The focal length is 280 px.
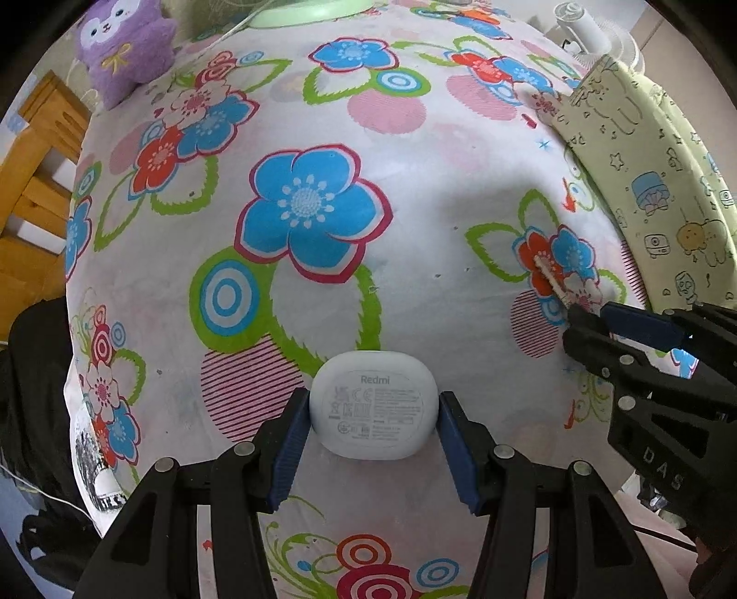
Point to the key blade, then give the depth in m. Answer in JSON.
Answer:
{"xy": [552, 283], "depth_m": 0.143}

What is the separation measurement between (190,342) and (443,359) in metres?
0.135

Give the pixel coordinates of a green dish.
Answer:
(313, 11)

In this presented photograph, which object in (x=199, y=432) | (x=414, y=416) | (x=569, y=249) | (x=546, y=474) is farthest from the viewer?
(x=569, y=249)

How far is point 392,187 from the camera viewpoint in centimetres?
14.7

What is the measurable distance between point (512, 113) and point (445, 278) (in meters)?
0.168

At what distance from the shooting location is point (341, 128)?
0.153 meters

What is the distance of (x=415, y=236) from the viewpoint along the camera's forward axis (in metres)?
0.144

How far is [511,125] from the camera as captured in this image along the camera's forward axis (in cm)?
16.0

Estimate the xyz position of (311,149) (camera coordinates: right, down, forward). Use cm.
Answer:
(-3.7, -10.8, 15.0)

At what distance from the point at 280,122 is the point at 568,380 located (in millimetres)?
250

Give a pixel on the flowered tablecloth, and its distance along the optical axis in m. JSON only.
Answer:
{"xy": [322, 184], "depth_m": 0.146}

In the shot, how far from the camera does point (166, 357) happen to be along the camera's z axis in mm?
131

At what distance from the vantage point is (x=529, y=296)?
142 mm

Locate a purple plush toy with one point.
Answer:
(125, 51)

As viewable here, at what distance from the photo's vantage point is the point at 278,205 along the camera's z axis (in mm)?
144

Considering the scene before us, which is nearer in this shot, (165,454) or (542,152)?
(165,454)

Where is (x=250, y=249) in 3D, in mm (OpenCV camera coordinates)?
(-66, -39, 140)

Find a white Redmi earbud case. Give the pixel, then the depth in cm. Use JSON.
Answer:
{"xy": [371, 403], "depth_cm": 10.4}

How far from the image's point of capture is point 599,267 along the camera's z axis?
14.7cm

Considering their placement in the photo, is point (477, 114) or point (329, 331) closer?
point (329, 331)

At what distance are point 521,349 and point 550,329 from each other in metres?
0.024

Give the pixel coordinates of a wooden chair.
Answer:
(32, 184)
